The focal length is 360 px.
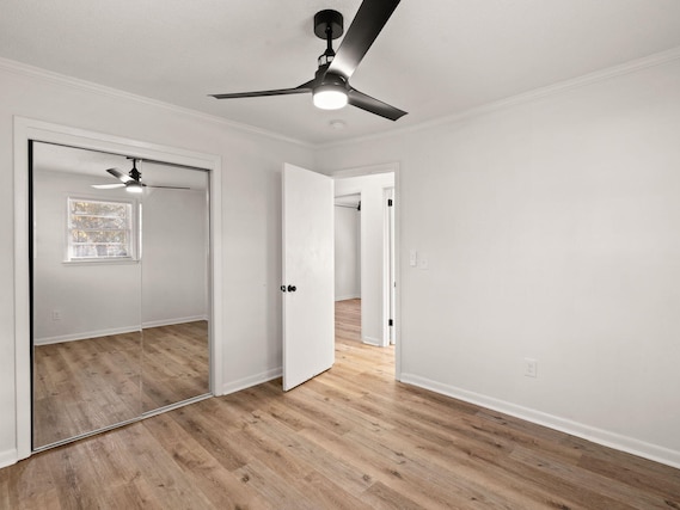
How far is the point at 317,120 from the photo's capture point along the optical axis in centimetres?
329

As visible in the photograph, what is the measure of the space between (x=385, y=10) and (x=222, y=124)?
2.40 meters

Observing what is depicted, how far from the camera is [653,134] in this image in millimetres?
2244

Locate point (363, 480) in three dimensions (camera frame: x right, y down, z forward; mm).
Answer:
(138, 1287, 2071)

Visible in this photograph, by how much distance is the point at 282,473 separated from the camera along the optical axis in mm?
2142

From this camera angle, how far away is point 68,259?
2.53 m

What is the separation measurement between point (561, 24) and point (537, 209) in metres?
1.25

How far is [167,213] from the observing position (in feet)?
9.78

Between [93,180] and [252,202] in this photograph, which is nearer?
[93,180]

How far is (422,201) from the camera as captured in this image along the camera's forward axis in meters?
3.37

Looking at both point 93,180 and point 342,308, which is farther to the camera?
point 342,308

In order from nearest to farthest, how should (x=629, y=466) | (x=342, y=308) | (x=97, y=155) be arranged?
(x=629, y=466)
(x=97, y=155)
(x=342, y=308)

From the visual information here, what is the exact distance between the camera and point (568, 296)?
2.58 meters

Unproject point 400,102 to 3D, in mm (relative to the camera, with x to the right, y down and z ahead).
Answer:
(481, -1202, 2855)

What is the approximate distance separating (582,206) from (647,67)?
0.90 m

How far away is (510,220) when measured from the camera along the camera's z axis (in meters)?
2.84

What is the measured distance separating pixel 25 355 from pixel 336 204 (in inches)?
276

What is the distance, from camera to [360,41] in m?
1.39

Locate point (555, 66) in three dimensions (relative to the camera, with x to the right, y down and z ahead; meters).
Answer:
(1.36, -1.20, 2.29)

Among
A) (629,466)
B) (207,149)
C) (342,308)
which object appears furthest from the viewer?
(342,308)

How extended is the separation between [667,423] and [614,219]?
51.0 inches

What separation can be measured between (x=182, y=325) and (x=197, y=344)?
23 centimetres

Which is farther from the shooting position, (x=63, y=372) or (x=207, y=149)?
(x=207, y=149)
